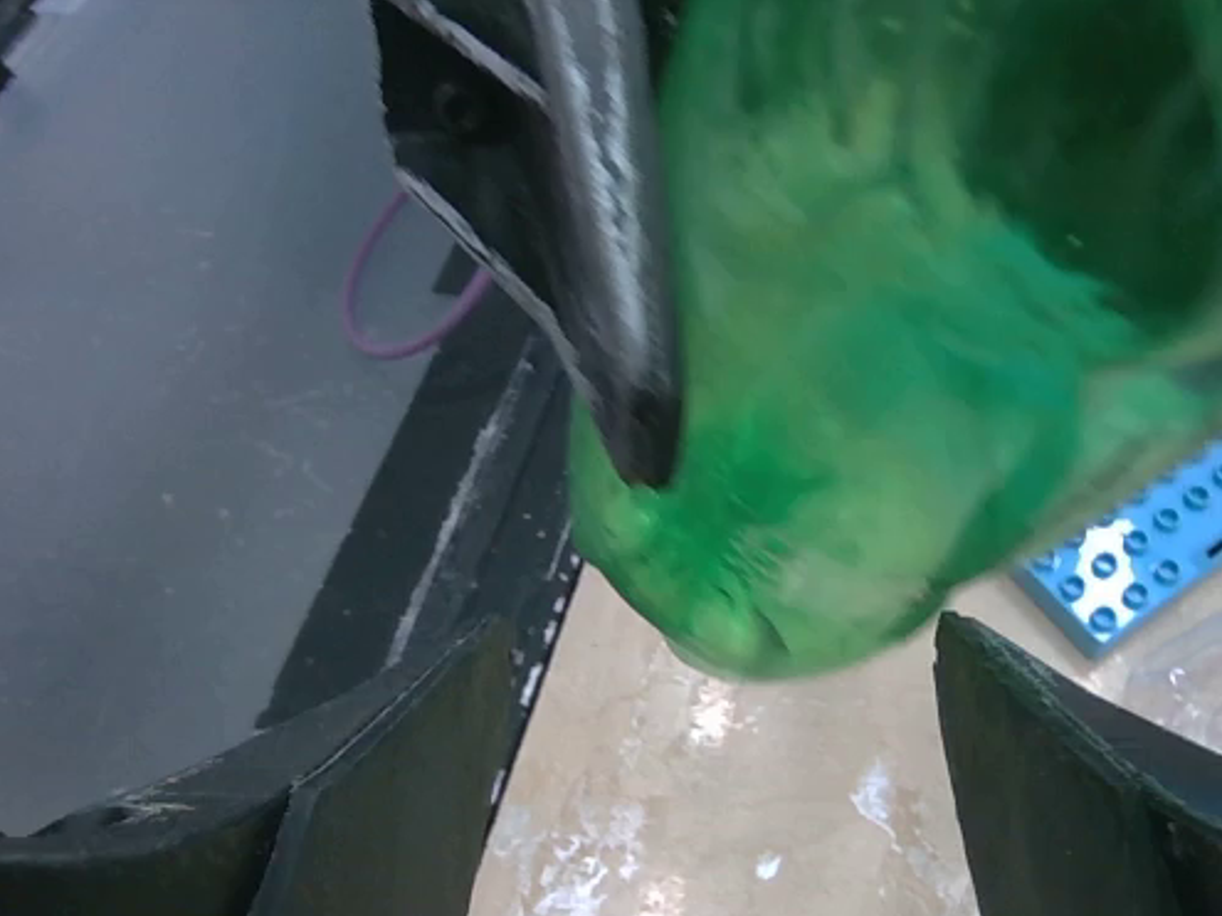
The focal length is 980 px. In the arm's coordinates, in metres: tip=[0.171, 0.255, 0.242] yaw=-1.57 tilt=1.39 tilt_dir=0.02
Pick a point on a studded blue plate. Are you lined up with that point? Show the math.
Studded blue plate: pixel (1161, 544)
Spot straight below the gripper: (718, 640)
Gap right in the picture ≈ 0.144 m
Gap up in the picture ≈ 0.117 m
Picture right, in the arm's axes = (cos(yaw), sin(yaw)) = (cos(-1.57), sin(-1.57)) = (0.001, -1.000)
Picture up, in the arm's axes = (-sin(yaw), cos(yaw)) = (1.000, 0.001)
Move = gap right * picture right + gap up * picture up = 0.144 * (0.001, -1.000) + 0.117 * (1.000, 0.001) = (0.117, -0.144) m
Target = tip + move = (0.171, 0.255) + (0.117, -0.144) = (0.288, 0.111) m
Length of the move = sqrt(0.117^2 + (-0.144)^2) = 0.186 m
Lined up (within 0.02 m)? 0.186 >= 0.02, so no
